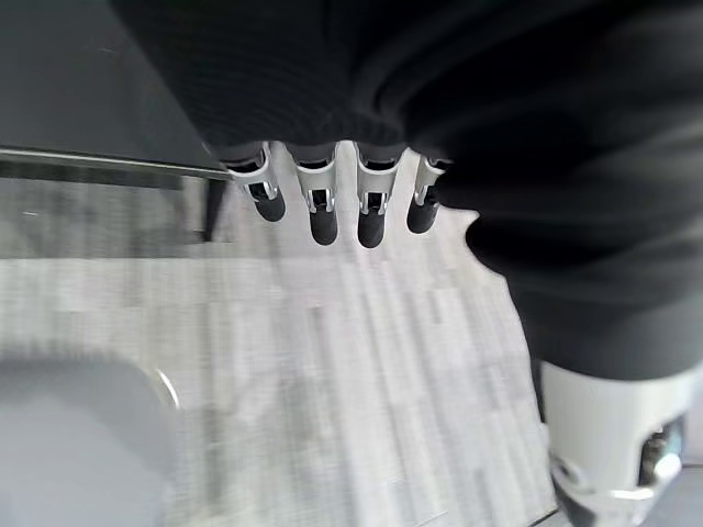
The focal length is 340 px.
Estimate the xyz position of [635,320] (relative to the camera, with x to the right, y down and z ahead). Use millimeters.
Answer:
(48, 6, 60)

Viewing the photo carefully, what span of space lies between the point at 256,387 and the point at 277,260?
25.0 centimetres

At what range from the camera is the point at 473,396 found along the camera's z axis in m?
0.817

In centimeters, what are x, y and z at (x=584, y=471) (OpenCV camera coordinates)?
(5.4, 4.5, 8.3)

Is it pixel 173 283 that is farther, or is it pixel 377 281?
pixel 377 281

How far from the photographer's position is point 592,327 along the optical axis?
6.5 centimetres

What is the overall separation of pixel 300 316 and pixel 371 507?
366 millimetres

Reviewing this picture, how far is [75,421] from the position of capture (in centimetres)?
46.9

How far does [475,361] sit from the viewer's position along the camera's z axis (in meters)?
0.855

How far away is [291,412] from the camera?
609mm

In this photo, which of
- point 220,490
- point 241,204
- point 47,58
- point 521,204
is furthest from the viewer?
point 241,204

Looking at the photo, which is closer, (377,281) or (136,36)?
(136,36)

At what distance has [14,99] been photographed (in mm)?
279

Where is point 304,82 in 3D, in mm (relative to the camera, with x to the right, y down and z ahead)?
(-10, -38, 65)

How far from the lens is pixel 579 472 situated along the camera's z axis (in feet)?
0.278

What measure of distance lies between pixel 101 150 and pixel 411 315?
0.641 m

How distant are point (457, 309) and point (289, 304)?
443 mm

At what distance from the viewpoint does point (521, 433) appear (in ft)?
2.762

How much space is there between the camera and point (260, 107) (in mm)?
73

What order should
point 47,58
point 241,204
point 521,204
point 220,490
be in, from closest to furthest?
point 521,204 → point 47,58 → point 220,490 → point 241,204

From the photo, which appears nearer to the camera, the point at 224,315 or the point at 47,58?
the point at 47,58

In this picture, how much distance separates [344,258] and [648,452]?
2.384 feet

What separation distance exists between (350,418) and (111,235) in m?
0.527
